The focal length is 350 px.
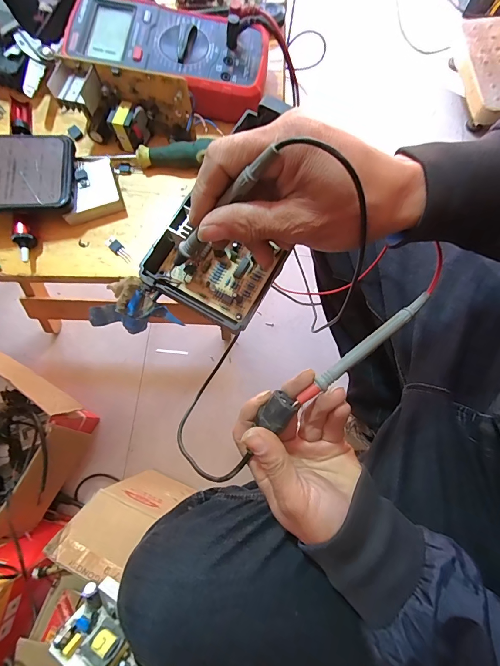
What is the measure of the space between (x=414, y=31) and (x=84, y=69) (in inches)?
48.38

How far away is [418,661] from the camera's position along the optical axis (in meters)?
0.231

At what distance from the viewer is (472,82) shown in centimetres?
92.8

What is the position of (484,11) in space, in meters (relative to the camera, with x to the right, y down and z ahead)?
(0.692, -0.950, 1.021)

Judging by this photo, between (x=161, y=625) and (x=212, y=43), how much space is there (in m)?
0.494

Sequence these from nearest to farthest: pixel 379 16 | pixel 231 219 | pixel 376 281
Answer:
pixel 231 219 → pixel 376 281 → pixel 379 16

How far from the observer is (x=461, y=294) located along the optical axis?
1.396 ft

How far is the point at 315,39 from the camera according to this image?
2.211ft

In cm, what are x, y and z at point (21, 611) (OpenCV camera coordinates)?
(-37.3, 45.5, 56.4)

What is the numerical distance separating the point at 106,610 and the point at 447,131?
4.300 feet

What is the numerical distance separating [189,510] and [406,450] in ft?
0.744

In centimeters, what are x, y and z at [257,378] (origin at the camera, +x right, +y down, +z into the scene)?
(1.8, 11.2, 84.9)

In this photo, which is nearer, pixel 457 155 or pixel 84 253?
pixel 457 155

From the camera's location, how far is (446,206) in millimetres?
218

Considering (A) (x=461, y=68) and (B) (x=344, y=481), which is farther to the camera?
(A) (x=461, y=68)

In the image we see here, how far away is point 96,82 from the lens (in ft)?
0.992

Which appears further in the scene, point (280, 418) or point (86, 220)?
point (86, 220)

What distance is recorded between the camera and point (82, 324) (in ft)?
2.689

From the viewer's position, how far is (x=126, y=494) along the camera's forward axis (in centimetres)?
54.7

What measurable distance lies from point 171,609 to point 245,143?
1.083 feet

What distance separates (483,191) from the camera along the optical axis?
0.217 meters

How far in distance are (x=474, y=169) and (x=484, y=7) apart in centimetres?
130.1

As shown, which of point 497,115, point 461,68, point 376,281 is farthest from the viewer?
point 461,68
